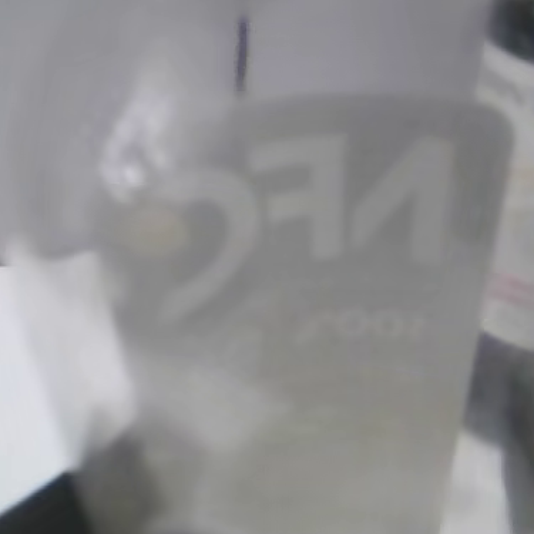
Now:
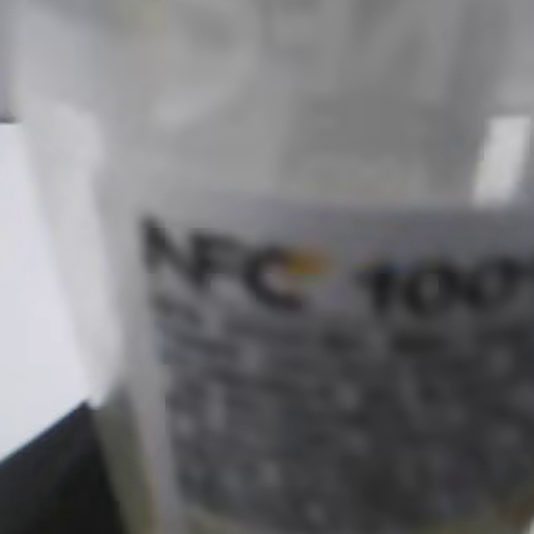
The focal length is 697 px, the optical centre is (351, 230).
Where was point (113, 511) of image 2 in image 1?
on the gripper
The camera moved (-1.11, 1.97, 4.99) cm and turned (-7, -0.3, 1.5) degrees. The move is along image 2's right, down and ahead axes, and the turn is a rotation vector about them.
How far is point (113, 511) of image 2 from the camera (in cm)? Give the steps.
In image 1: it moves with the camera, so can't triangulate
Depth: about 9.7 cm
